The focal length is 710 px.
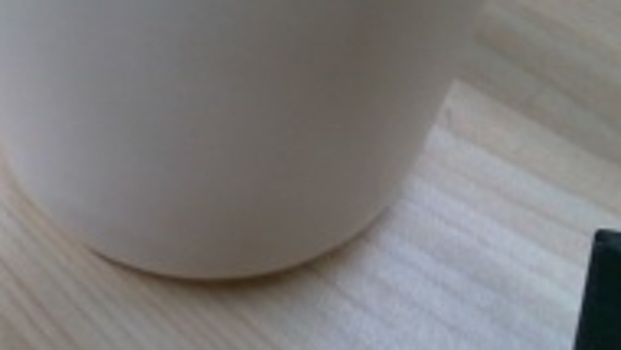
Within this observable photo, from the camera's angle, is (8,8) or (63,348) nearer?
(8,8)

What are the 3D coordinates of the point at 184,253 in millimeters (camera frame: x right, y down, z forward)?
(-21, 13, 116)

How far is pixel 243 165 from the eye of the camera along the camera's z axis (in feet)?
0.295

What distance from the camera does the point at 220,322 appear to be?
127 mm

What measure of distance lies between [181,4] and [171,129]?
19 millimetres

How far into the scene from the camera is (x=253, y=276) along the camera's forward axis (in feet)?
0.435

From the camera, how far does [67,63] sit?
7.7cm

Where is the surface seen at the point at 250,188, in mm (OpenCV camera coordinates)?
(-9, 2, 104)

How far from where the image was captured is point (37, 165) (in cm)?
10.0

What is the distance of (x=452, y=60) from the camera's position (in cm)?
9.8

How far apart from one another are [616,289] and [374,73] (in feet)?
0.120

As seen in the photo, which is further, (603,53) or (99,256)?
(603,53)

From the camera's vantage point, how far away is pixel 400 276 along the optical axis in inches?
5.41

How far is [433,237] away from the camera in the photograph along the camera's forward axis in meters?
0.143

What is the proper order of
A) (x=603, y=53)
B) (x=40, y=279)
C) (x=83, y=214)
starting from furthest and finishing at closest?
(x=603, y=53)
(x=40, y=279)
(x=83, y=214)

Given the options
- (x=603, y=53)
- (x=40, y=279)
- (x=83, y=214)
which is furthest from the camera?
(x=603, y=53)

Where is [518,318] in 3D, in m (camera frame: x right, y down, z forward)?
(0.036, 0.026, 0.137)

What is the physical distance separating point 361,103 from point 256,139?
0.013 metres

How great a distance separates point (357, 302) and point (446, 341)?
17 millimetres

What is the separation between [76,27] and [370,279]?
0.081 m

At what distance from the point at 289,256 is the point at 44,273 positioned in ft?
0.150

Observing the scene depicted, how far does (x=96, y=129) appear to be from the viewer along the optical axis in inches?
3.33

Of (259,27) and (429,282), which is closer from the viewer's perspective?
(259,27)
